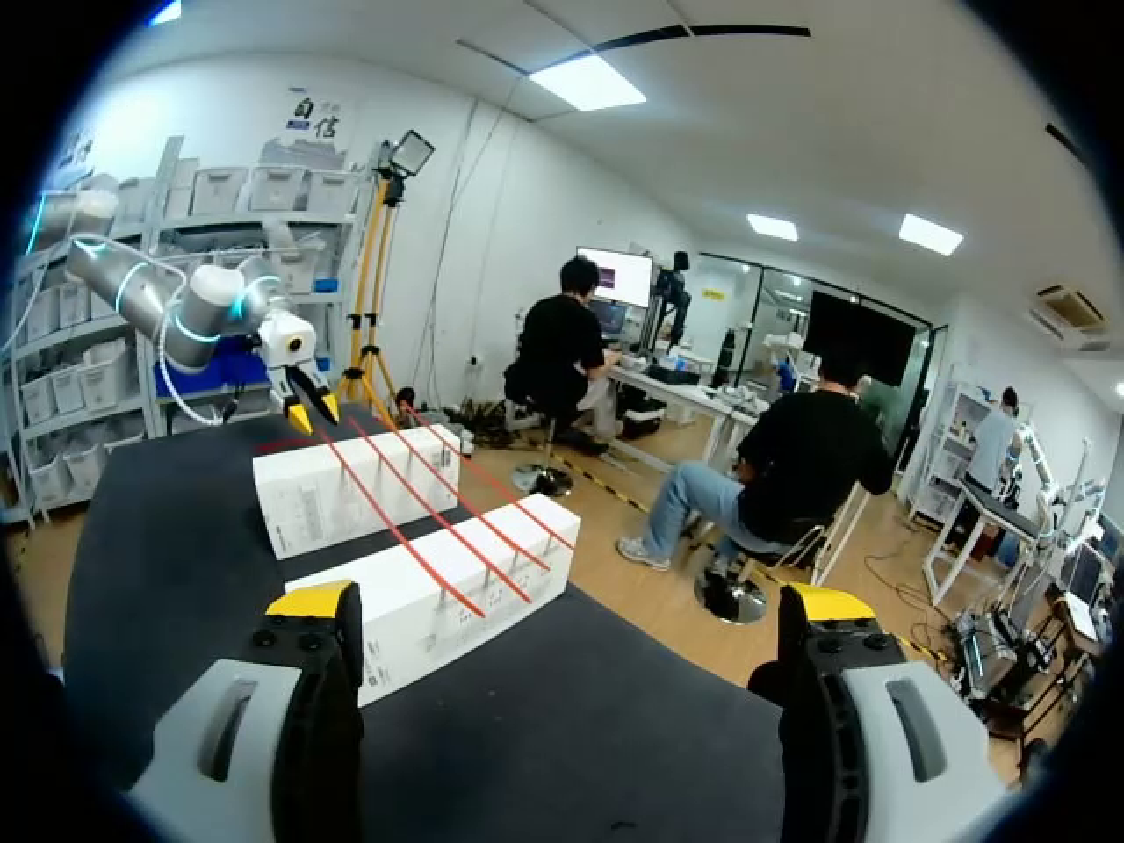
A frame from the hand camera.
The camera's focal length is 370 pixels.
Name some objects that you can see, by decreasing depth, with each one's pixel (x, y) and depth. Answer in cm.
computer monitor: [624, 278]; 236.0 cm
white desk: [727, 422]; 167.6 cm
white storage bin: [331, 192]; 128.9 cm
white cardboard box: [306, 499]; 33.5 cm
white cardboard box: [413, 627]; 23.2 cm

